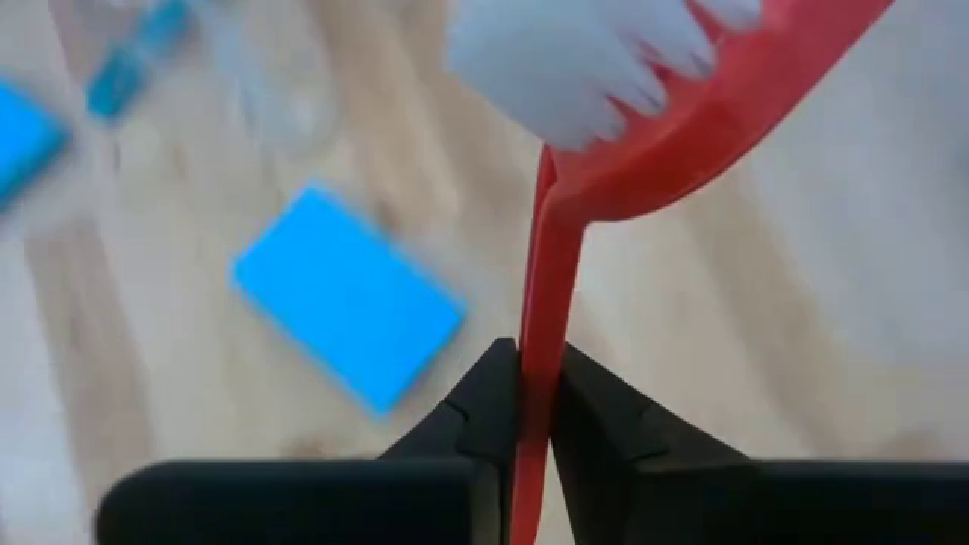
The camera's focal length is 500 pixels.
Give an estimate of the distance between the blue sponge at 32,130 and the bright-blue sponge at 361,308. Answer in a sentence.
The real-world distance between the blue sponge at 32,130 and the bright-blue sponge at 361,308 is approximately 21.2 cm.
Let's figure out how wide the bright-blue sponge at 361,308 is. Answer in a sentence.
The real width of the bright-blue sponge at 361,308 is roughly 6.7 cm.
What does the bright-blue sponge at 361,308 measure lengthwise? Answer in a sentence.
The real-world length of the bright-blue sponge at 361,308 comes to approximately 11.1 cm.
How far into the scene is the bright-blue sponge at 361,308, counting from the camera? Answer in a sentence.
From the lens, the bright-blue sponge at 361,308 is about 25.6 cm away.
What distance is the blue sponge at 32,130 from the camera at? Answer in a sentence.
The blue sponge at 32,130 has a depth from the camera of 27.3 cm.
